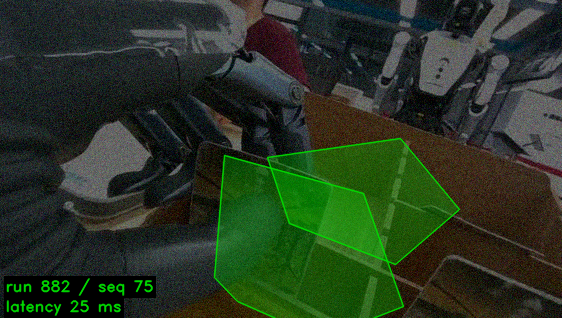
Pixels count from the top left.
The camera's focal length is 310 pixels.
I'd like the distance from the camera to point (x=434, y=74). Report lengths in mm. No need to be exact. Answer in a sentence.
From the viewpoint of this photo, point (x=434, y=74) is 1796 mm away.
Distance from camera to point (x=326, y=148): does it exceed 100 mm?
Yes
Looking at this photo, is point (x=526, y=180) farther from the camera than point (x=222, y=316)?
Yes
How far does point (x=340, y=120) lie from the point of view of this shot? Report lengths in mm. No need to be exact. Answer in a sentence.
Relative to the camera, point (x=340, y=120) sits at a depth of 241 mm.
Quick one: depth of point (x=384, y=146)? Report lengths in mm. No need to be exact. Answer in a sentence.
The camera's distance to point (x=384, y=146) comes out to 234 mm.
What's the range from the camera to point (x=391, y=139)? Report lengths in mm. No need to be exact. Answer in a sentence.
From the viewpoint of this photo, point (x=391, y=139) is 232 mm away.
